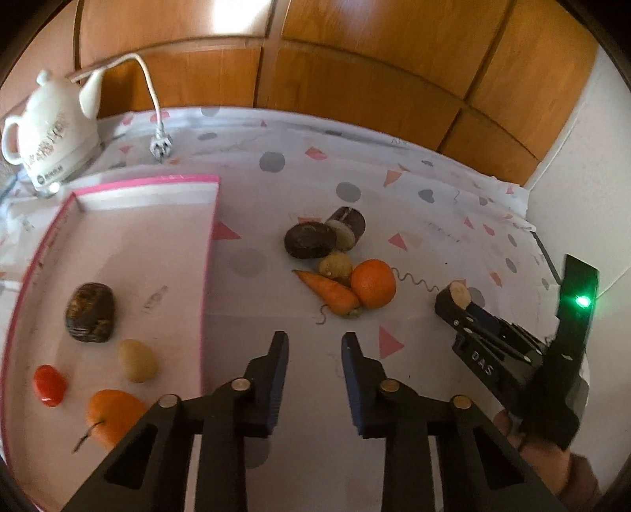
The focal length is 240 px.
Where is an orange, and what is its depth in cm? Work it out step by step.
Position in the image: (373, 289)
Endpoints: (360, 263), (387, 303)
Size in pixels = √((387 - 360)² + (303 - 263)²) = 48 px
Actual size ≈ 3.8 cm
Depth = focal length × actual size / size in pixels = 240 × 3.8 / 48 = 19.0 cm
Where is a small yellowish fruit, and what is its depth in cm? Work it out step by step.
Position in the image: (335, 266)
Endpoints: (322, 259), (351, 272)
Size in pixels = √((351 - 322)² + (272 - 259)²) = 32 px
Actual size ≈ 2.5 cm
Depth = focal length × actual size / size in pixels = 240 × 2.5 / 32 = 18.8 cm
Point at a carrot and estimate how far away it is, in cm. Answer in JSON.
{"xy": [329, 293], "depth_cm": 18.0}
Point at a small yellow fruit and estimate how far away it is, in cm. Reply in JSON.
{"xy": [137, 360], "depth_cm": 10.6}
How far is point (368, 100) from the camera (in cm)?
33.9
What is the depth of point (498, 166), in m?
0.45
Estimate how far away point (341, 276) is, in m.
0.19
